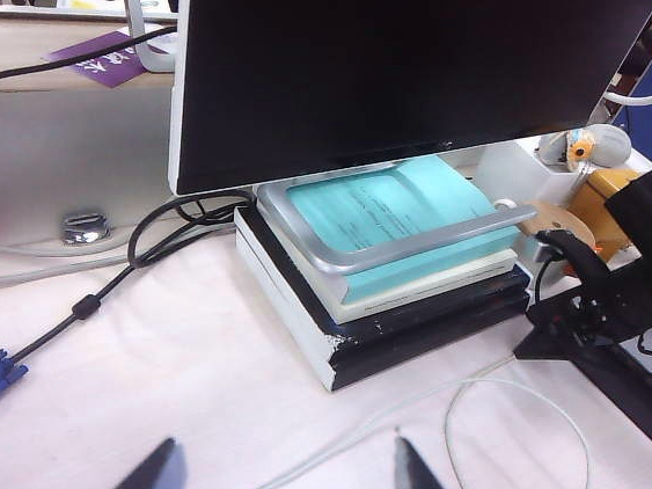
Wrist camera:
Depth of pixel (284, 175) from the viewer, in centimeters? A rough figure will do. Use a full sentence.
From the viewpoint of this photo, pixel (284, 175) is 41 centimeters away.
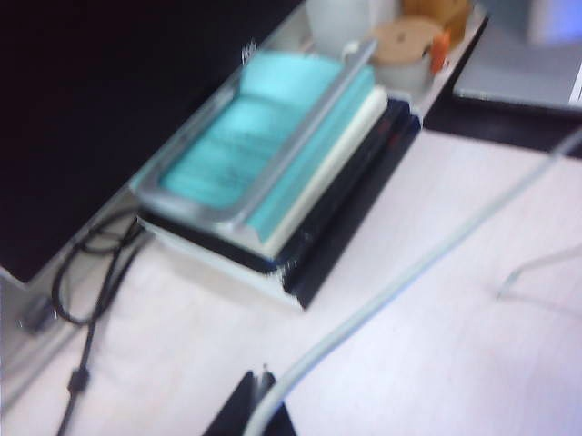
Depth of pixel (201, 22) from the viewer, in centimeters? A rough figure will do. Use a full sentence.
From the viewpoint of this photo, pixel (201, 22) is 32 centimeters away.
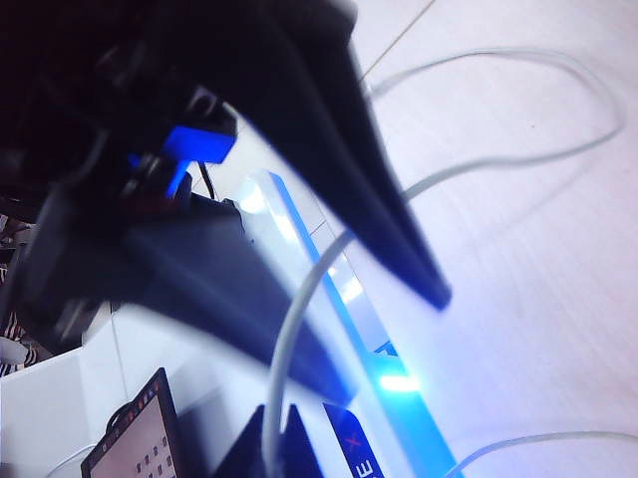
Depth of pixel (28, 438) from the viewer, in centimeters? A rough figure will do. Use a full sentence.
From the viewpoint of this photo, pixel (28, 438) is 72 centimeters away.
